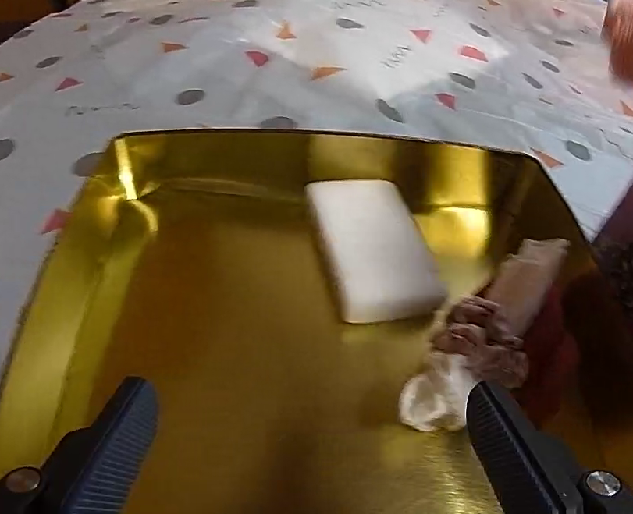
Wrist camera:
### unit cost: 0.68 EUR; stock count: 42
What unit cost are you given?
0.68 EUR

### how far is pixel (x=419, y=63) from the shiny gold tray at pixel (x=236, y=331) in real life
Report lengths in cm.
37.4

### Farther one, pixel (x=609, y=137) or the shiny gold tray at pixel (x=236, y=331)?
pixel (x=609, y=137)

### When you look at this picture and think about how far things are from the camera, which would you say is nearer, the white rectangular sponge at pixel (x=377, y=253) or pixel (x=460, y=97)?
white rectangular sponge at pixel (x=377, y=253)

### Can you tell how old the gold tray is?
No, I can't tell its age.

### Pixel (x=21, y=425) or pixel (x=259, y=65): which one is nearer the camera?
pixel (x=21, y=425)

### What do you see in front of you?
I see a shiny gold tray holding a white rectangular block and a crumpled white, brown and reddish item, on a cloth patterned with dots and triangles.

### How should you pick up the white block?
Grip its sides gently.

